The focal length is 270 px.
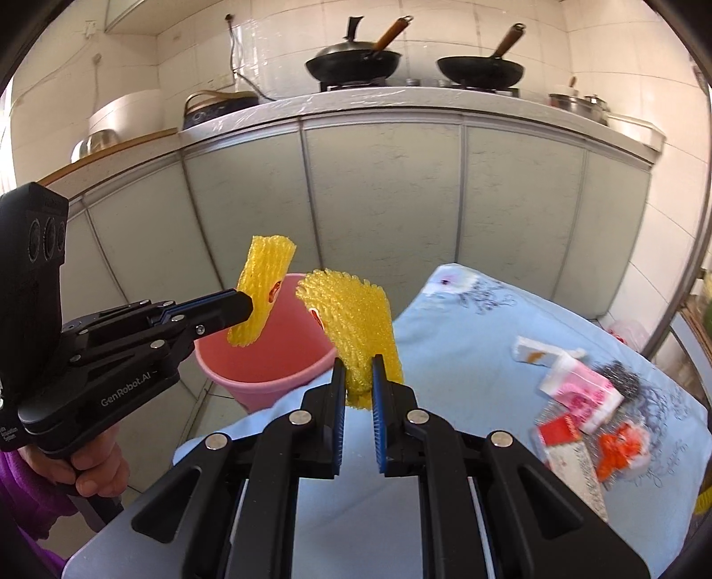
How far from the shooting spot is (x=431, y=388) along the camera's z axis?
263 millimetres

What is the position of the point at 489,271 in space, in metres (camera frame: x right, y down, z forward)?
(0.410, -0.068, 0.778)

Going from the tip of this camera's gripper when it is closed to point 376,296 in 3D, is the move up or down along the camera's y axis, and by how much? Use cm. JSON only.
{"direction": "up", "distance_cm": 3.5}

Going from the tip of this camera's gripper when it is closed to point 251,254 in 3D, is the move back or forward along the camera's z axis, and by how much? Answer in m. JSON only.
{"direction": "forward", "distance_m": 0.035}

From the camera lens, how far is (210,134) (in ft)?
1.877

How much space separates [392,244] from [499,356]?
1.720ft

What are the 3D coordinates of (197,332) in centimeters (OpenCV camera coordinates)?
(-8.4, 2.0, 12.6)

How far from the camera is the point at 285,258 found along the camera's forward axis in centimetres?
17.6

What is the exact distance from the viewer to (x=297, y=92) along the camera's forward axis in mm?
960

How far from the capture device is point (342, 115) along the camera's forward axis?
556 millimetres

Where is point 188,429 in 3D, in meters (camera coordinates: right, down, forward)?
(-0.514, 0.412, 0.644)

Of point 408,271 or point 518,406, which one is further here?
point 408,271

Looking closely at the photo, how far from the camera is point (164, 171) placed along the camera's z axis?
561mm

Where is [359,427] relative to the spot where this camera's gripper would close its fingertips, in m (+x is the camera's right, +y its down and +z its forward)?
(0.002, 0.088, 0.106)

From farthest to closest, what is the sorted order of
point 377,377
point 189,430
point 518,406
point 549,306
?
point 189,430, point 549,306, point 518,406, point 377,377

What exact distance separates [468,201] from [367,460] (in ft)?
2.166

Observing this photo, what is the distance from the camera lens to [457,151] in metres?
0.581

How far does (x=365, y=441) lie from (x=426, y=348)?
0.130m

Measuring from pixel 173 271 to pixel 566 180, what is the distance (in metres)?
1.149

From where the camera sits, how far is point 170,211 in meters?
0.612

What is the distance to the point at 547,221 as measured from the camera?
65.0 cm

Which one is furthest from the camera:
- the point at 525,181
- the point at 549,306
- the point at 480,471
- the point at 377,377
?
the point at 525,181

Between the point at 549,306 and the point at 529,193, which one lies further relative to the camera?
the point at 529,193

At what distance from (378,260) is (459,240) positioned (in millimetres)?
241

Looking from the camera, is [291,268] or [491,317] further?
[291,268]

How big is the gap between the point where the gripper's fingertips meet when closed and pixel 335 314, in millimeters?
29

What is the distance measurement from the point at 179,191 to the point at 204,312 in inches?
28.79
